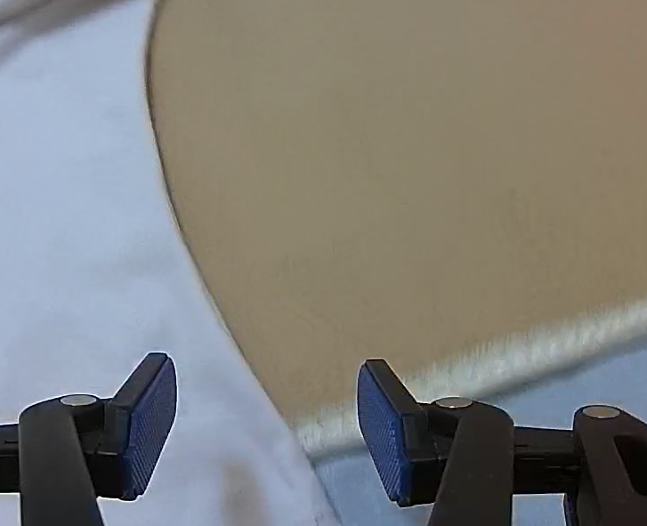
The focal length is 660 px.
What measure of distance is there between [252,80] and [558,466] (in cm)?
23.8

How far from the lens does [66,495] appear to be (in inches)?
2.81

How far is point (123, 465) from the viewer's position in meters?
0.094

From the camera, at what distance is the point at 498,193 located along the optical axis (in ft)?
0.763

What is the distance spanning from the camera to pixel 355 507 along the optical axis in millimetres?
182

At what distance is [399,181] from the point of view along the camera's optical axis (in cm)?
24.4

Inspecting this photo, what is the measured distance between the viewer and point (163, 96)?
11.65 inches

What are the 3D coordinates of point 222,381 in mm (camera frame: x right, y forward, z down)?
(-32, 209, 38)

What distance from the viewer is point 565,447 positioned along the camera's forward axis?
3.59 inches

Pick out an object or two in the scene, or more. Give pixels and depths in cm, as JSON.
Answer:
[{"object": "tan mat", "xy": [497, 19], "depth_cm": 28.6}]

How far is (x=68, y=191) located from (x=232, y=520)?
15.7 cm

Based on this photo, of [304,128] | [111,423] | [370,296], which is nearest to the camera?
[111,423]

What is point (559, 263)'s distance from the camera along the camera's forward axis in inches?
8.38

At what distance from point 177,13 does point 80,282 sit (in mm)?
170

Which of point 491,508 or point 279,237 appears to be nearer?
point 491,508

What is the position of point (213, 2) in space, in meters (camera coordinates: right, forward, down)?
(-0.058, 0.334, -0.138)

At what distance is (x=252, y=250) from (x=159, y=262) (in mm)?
34

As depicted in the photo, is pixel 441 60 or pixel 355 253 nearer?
pixel 355 253
